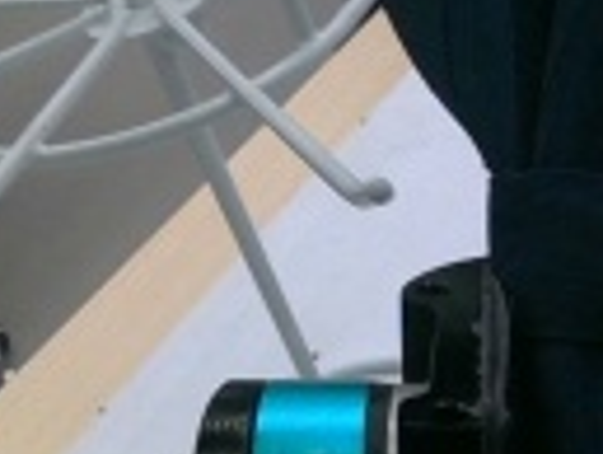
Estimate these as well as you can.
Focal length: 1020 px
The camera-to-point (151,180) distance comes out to 1863 millimeters.
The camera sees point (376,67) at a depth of 594 millimeters.
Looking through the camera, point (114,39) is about 210 millimeters away.
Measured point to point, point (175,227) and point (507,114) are 455 millimeters apart.
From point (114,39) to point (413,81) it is 356 millimeters.
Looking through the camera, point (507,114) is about 92 millimeters away.
